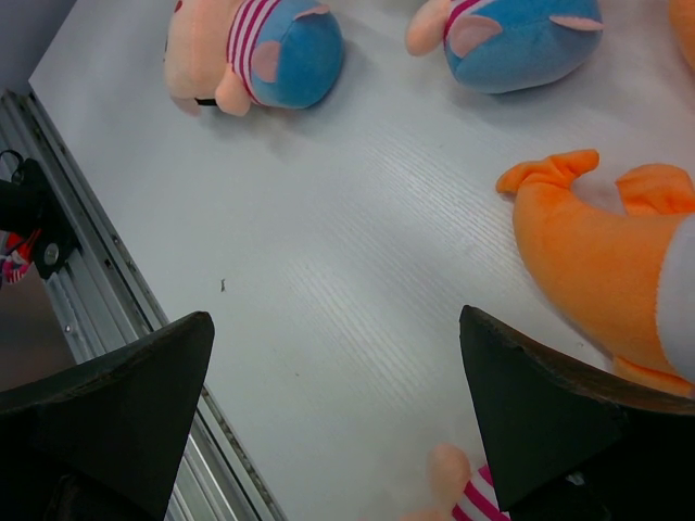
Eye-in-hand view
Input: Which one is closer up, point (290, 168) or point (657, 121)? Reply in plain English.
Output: Point (657, 121) sits closer.
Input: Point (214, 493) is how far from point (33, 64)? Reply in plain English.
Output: roughly 73.5 centimetres
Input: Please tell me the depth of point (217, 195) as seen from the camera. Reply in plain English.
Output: It's about 42.2 centimetres away.
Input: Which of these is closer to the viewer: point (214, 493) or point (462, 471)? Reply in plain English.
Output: Point (462, 471), I think.
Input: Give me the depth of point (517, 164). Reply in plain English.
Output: Looks like 29.1 centimetres.
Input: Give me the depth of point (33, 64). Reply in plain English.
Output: I'd say 69.0 centimetres.
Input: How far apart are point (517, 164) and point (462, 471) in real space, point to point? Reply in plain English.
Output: That's roughly 19.7 centimetres.
